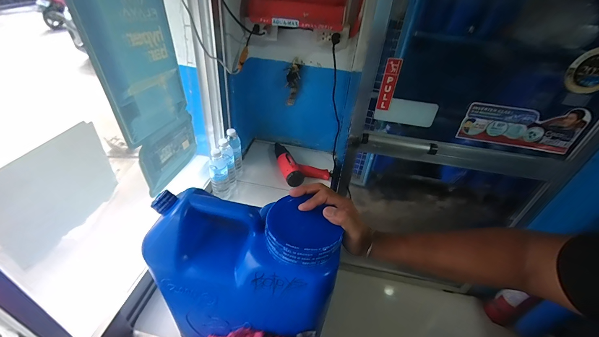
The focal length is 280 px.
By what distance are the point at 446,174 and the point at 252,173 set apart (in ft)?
4.851

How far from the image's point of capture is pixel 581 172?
1050 mm

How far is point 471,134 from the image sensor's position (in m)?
1.075

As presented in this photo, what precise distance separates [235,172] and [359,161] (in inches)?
54.89

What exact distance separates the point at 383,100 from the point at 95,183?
3.060ft

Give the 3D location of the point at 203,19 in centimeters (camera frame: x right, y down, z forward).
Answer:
(-28.1, -43.6, 80.6)

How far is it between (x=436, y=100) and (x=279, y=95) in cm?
156.9

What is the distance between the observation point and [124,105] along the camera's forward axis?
0.540 m

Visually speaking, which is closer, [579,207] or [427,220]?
[579,207]

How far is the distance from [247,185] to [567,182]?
1270 mm

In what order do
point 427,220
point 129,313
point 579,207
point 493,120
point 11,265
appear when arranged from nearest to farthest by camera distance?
point 11,265, point 129,313, point 493,120, point 579,207, point 427,220

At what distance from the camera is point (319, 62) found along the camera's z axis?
105.2cm

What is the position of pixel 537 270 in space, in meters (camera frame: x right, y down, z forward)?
(0.317, 0.137, 0.368)

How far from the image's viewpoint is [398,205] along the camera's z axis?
2261 millimetres

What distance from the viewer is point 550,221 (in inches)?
49.32

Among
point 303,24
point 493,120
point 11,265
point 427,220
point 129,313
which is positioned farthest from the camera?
point 427,220

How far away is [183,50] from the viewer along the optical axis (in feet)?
3.042

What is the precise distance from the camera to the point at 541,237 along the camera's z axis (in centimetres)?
38.6

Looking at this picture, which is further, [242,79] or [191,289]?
[242,79]

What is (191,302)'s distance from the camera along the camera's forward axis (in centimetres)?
47.2

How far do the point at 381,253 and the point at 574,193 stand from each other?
1188 millimetres

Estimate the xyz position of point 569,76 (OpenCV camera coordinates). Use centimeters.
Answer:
(86.7, -29.6, 89.0)

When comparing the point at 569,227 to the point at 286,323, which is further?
the point at 569,227
